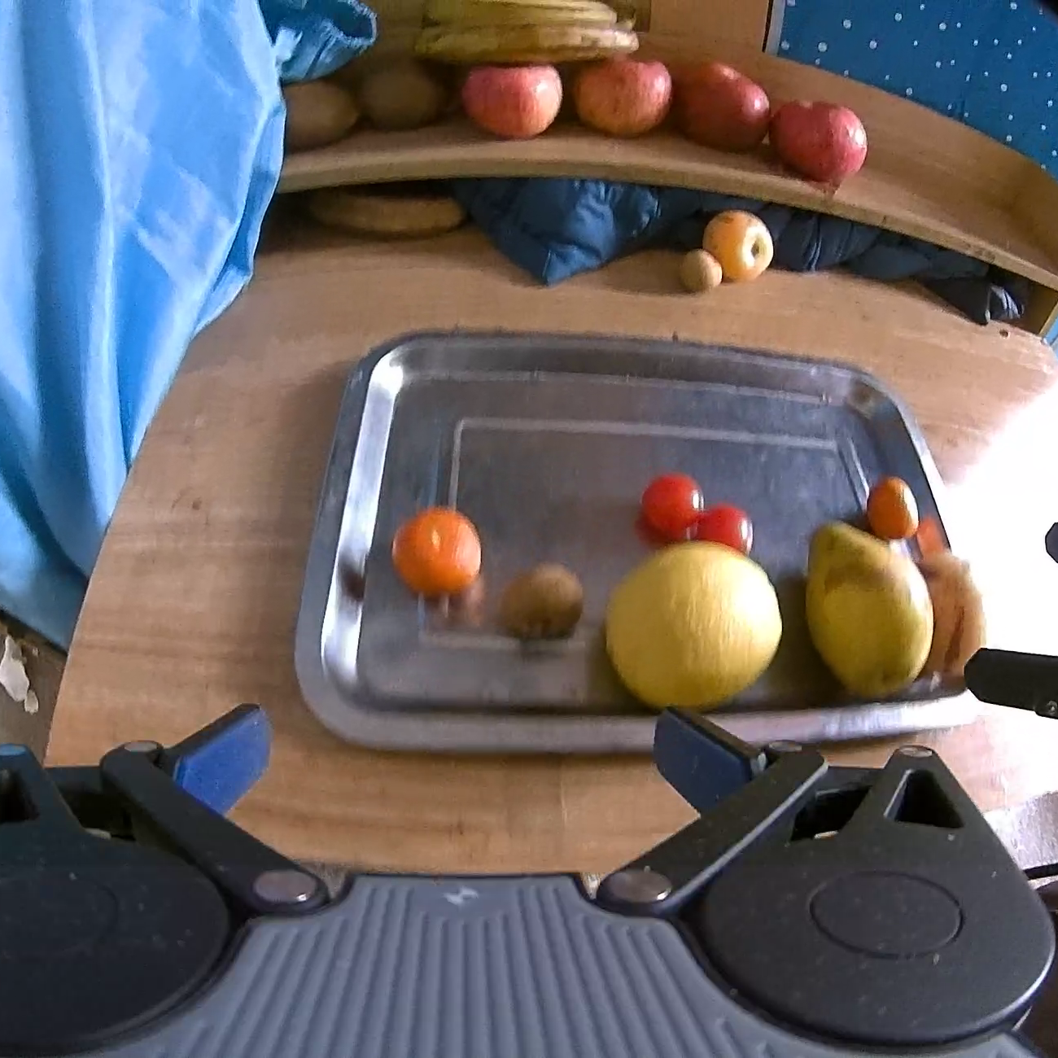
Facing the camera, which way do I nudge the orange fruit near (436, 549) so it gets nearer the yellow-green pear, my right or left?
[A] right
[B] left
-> B
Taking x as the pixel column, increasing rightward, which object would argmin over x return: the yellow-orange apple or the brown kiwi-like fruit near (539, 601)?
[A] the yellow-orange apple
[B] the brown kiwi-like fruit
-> B
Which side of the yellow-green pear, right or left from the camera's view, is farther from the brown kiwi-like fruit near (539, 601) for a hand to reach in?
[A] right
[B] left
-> A
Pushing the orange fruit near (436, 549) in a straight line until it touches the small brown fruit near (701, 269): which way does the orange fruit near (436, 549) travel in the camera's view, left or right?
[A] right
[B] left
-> A
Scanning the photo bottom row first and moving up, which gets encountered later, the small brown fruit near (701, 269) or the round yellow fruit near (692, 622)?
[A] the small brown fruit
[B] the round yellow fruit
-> A
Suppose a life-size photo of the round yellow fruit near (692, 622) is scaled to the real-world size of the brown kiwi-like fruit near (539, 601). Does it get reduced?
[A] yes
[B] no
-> A
